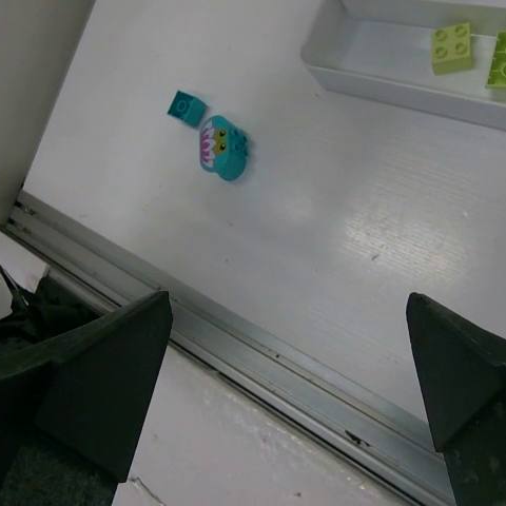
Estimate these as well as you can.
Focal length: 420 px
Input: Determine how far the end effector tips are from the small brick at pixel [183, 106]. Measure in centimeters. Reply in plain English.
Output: The distance separating the small brick at pixel [183, 106] from the fingertips is 40.1 cm.
